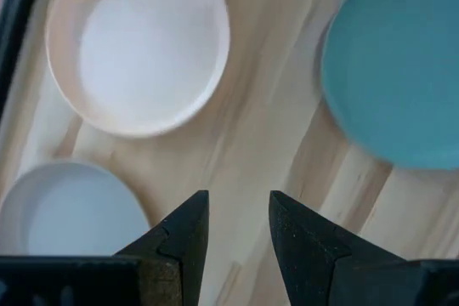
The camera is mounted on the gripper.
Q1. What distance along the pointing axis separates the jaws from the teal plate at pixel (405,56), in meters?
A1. 0.167 meters or so.

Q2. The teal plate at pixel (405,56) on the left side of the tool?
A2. nope

